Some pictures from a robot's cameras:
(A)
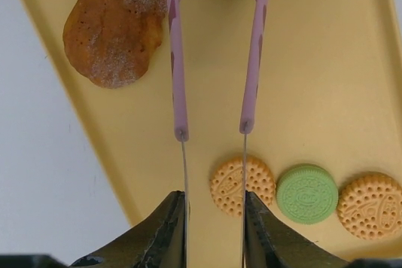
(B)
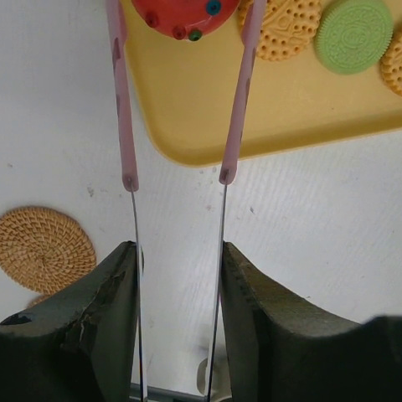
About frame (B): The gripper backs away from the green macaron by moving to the left.
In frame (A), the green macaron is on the right.
